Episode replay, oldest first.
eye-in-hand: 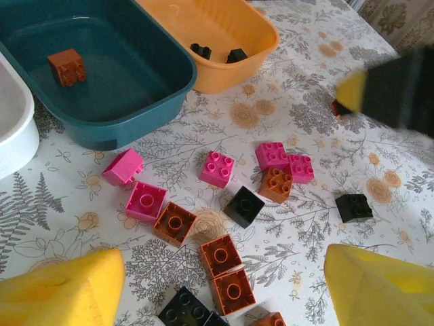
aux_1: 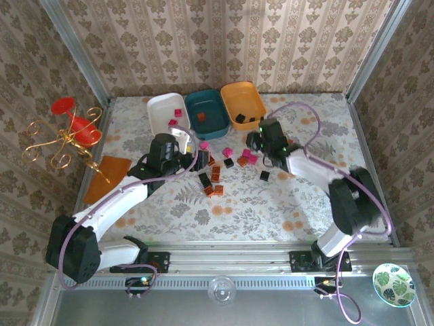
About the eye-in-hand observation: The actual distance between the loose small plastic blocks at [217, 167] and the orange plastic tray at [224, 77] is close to 5 inches.
